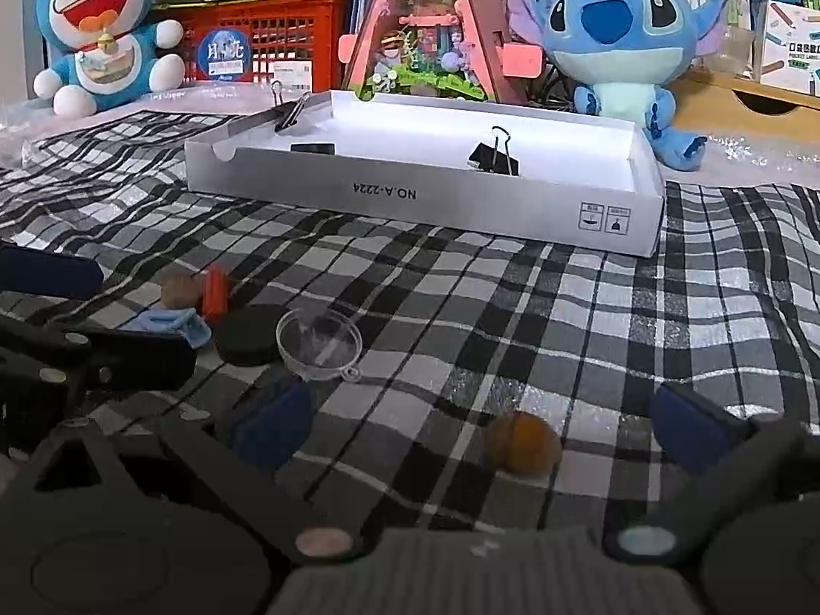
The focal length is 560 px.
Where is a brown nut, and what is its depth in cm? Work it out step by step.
Position in the image: (522, 443)
Opposite edges: (485, 430), (559, 460)
Apparent size = sqrt((559 - 485)^2 + (460 - 430)^2) = 80 px
Physical size: about 2.4 cm
Depth = focal length * physical size / apparent size = 560 * 2.4 / 80 = 16.8 cm
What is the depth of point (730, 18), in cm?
56.8
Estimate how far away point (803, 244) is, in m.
0.302
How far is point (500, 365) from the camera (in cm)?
19.9
